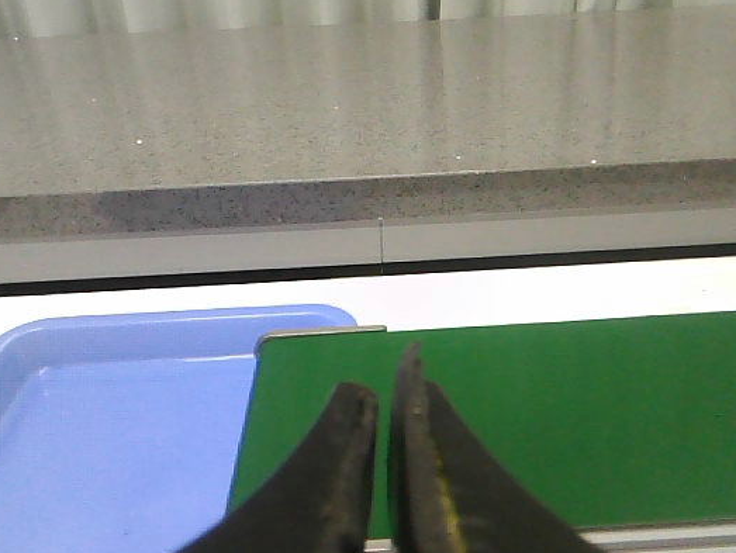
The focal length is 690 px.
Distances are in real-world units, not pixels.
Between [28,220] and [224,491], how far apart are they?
31.4 centimetres

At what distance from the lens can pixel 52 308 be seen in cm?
59.5

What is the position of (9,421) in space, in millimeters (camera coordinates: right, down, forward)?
(-242, 98, 478)

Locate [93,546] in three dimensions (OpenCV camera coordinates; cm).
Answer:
(-14.9, 14.7, 38.6)

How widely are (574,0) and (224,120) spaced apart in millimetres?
656

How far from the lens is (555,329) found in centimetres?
41.5

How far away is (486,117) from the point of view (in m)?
0.68

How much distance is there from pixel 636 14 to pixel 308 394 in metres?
0.96

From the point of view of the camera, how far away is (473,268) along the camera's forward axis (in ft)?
2.03

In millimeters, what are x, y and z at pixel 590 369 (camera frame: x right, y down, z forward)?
(124, 52, 383)

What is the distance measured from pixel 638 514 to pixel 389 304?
307mm

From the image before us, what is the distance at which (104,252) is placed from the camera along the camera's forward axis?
60.5 cm

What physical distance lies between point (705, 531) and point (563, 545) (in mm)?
268

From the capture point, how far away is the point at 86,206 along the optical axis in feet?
1.90

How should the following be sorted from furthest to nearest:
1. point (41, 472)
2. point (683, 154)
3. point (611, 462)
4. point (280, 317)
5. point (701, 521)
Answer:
point (683, 154)
point (280, 317)
point (41, 472)
point (611, 462)
point (701, 521)

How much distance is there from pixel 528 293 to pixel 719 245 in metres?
0.18

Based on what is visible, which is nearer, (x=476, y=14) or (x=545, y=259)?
(x=545, y=259)

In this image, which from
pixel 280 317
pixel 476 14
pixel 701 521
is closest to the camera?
pixel 701 521

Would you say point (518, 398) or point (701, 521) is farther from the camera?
point (518, 398)

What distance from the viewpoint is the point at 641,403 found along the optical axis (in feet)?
1.17

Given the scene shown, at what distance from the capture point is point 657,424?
34.3 centimetres

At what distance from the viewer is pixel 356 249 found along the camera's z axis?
0.61m

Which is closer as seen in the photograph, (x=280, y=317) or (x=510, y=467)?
(x=510, y=467)
